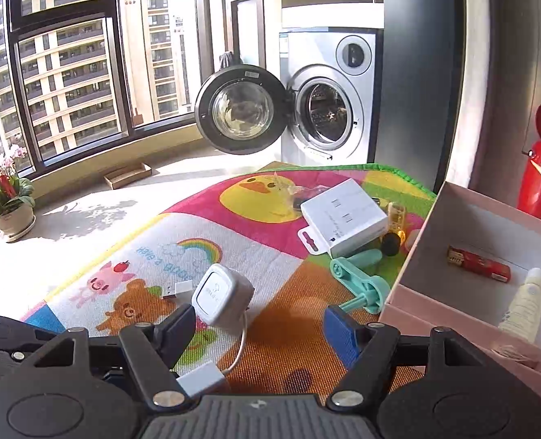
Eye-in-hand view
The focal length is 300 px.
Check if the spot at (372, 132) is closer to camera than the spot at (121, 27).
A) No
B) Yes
B
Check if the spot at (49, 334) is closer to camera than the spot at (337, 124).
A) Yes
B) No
A
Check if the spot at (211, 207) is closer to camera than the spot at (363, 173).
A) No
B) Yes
B
